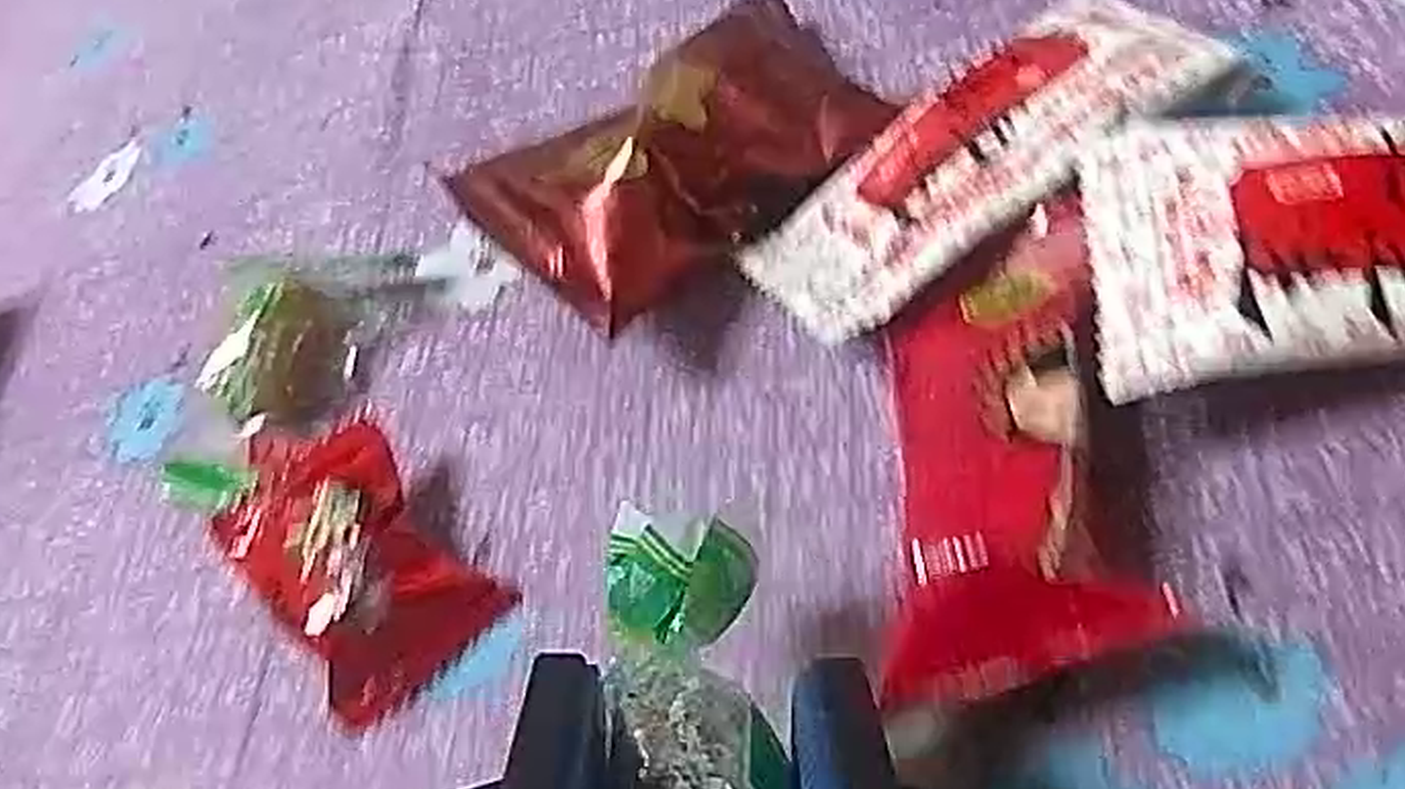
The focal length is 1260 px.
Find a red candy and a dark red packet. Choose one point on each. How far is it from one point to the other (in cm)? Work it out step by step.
Red candy: at (348, 567), depth ~ 16.5 cm
Dark red packet: at (675, 168), depth ~ 17.6 cm
Difference in the image plane ~ 7.0 cm
Depth difference = 17.6 - 16.5 = 1.1 cm
Distance = sqrt(difference in the image plane**2 + depth difference**2) = sqrt(7.0**2 + 1.1**2) = 7.1 cm
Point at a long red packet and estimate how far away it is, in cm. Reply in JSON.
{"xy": [992, 475], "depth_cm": 12.9}
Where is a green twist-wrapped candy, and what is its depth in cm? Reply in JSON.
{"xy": [680, 587], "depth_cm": 12.3}
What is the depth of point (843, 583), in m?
0.149
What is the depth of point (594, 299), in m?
0.172
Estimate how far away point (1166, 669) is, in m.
0.125
